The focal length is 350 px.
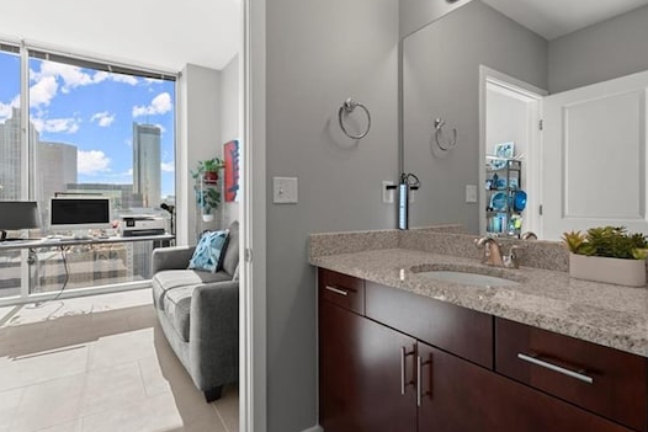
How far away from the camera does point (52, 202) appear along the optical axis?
393 cm

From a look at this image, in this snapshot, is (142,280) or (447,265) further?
(142,280)

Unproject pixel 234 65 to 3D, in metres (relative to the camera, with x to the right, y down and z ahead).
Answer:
(-1.05, -1.79, 4.18)

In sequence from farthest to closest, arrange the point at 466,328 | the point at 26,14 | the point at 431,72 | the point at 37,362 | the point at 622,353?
the point at 26,14
the point at 37,362
the point at 431,72
the point at 466,328
the point at 622,353

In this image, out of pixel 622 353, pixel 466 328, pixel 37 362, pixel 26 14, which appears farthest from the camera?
pixel 26 14

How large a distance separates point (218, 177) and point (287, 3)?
3.16 meters

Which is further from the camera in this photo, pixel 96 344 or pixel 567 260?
pixel 96 344

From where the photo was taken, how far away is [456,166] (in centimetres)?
173

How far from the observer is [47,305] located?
3997mm

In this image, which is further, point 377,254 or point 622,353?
point 377,254

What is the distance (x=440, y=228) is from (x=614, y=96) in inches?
35.5

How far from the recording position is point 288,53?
63.0 inches

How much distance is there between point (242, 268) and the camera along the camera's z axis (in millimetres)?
1573

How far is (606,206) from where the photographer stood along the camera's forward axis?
115 centimetres

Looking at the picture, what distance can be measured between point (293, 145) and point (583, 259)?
1228 mm

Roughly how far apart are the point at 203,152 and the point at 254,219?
3.43 metres

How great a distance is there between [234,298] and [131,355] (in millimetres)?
1240

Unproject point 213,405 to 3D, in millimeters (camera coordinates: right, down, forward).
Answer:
(-632, 1102, 2111)

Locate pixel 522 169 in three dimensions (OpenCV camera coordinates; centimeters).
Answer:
(86, -20, 143)

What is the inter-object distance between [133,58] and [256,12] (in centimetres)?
346

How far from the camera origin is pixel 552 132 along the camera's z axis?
130 cm

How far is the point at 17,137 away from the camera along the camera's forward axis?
13.0 ft

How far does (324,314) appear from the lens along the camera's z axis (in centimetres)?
165
